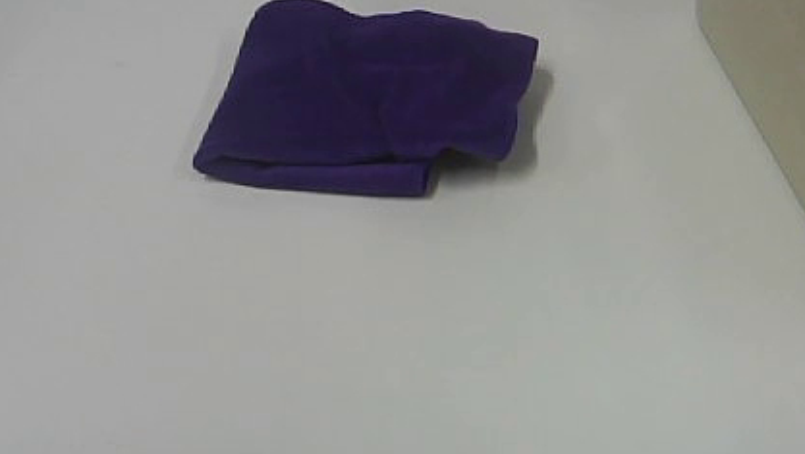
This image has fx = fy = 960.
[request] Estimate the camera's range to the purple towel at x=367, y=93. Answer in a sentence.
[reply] The distance between the lens and the purple towel at x=367, y=93 is 54.3 centimetres.
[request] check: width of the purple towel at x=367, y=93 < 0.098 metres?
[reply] No.
